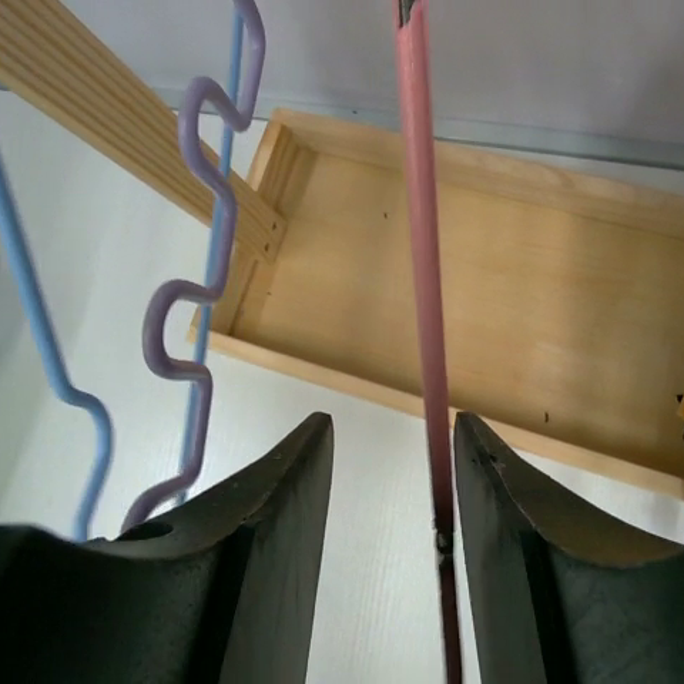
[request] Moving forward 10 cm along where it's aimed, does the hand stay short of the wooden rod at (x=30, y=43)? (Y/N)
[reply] Y
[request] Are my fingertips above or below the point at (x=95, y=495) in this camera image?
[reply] The fingertips appear above the point at (x=95, y=495) in the camera image.
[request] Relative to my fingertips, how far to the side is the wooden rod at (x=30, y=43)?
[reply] About 17 cm left.
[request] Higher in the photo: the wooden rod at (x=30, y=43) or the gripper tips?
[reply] In the photo, the wooden rod at (x=30, y=43) appears higher than the gripper tips.
